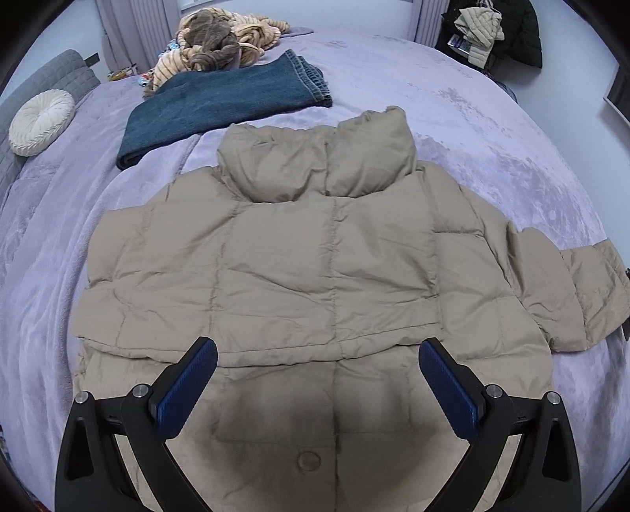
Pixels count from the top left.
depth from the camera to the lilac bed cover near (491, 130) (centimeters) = 38.7
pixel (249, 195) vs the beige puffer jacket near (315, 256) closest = beige puffer jacket near (315, 256)
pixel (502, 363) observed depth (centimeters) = 16.0
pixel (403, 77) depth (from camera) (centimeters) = 48.5
